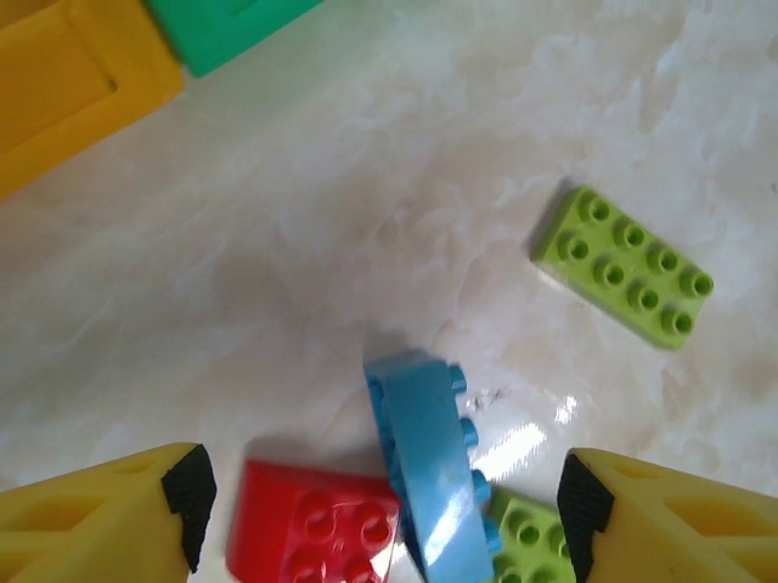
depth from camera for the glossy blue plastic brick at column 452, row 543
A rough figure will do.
Maybe 0.13 meters.
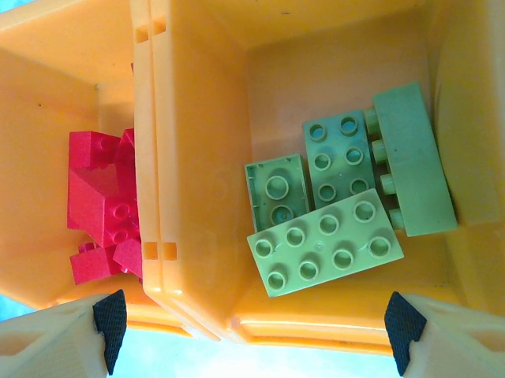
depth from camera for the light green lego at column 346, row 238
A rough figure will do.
Maybe 0.14 meters.
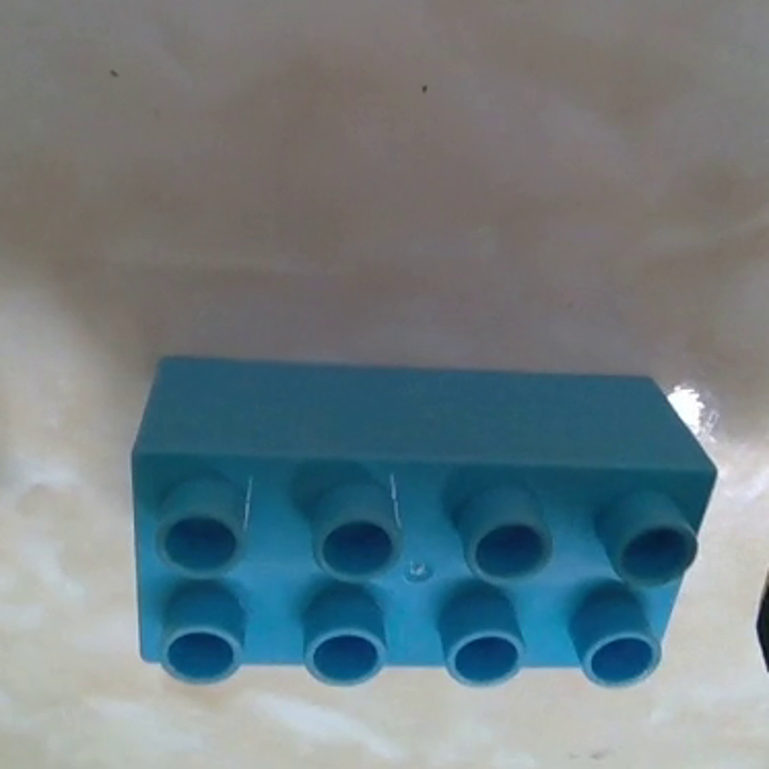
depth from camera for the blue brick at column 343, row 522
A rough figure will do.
Maybe 0.08 meters.
